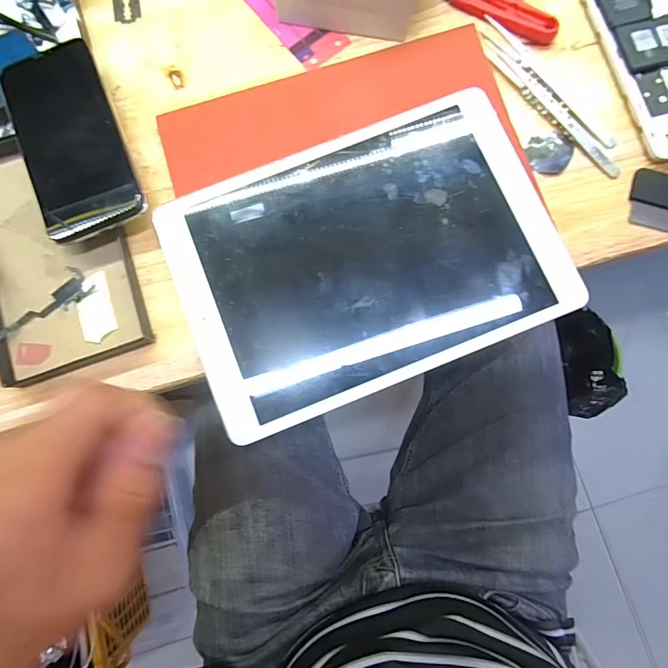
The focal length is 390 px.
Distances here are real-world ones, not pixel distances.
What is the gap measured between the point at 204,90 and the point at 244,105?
33 mm

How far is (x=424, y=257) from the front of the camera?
25.6 centimetres

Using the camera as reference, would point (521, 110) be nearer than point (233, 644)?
Yes

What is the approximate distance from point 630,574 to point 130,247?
109.6 centimetres

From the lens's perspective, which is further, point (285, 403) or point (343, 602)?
point (343, 602)

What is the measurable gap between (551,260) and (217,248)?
0.721ft

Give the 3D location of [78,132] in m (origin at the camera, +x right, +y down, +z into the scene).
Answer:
(-0.172, -0.136, 0.262)

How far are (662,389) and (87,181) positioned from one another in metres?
1.106

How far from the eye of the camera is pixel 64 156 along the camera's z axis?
0.848 feet

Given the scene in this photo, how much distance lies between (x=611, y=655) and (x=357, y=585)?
876 mm

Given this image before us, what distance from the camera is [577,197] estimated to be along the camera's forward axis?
10.78 inches

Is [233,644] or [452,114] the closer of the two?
[452,114]

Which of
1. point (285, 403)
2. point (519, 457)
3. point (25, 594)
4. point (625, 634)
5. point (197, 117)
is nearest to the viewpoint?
point (25, 594)

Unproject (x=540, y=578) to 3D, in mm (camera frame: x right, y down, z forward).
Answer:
(201, 238, 378)

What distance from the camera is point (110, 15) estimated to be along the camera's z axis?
301 mm

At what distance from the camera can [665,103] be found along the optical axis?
0.275 m

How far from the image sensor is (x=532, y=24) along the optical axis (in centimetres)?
28.1

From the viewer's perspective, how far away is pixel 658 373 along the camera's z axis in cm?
87.2

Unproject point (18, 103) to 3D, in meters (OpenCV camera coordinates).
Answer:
(-0.216, -0.158, 0.266)

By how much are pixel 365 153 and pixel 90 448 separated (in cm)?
23.6

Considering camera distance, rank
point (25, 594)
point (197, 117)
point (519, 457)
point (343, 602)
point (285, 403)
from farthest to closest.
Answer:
1. point (519, 457)
2. point (343, 602)
3. point (197, 117)
4. point (285, 403)
5. point (25, 594)

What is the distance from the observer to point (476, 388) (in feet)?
1.441

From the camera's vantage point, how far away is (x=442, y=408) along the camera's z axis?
46.0 cm
